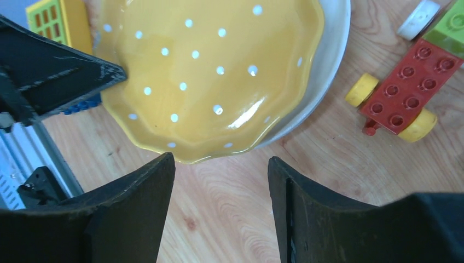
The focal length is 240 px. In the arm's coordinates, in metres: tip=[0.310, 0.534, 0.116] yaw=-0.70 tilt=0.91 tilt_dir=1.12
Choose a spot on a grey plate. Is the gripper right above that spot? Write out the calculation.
Grey plate: pixel (331, 50)
Where the gripper would land: (233, 154)
Gap right in the image ≈ 0.071 m
Gap up in the image ≈ 0.078 m
Image right, in the arm's axes = (cos(yaw), sin(yaw)) = (cos(-0.70), sin(-0.70)) = (0.765, -0.644)
Image up, in the arm's axes = (-sin(yaw), cos(yaw)) = (0.644, 0.765)
Move = gap right * image right + gap up * image up = 0.071 * (0.765, -0.644) + 0.078 * (0.644, 0.765) = (0.105, 0.014) m
Goal = tip + move = (0.310, 0.534) + (0.105, 0.014) = (0.415, 0.548) m
Distance to move = sqrt(0.105^2 + 0.014^2) = 0.106 m
Lined up (within 0.02 m)? 0.106 >= 0.02, so no
